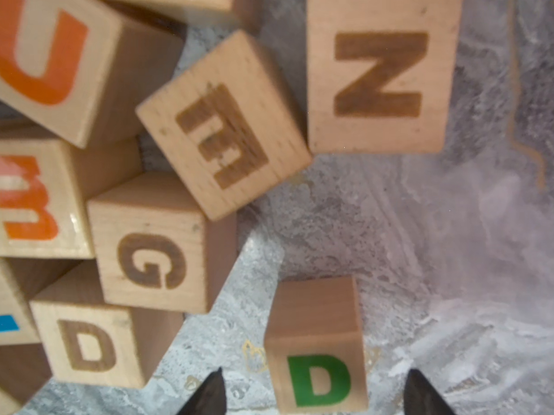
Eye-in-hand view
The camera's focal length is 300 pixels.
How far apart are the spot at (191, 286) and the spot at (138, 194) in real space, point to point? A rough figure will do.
1 inch.
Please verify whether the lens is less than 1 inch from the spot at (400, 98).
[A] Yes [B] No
B
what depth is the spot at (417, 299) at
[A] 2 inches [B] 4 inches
B
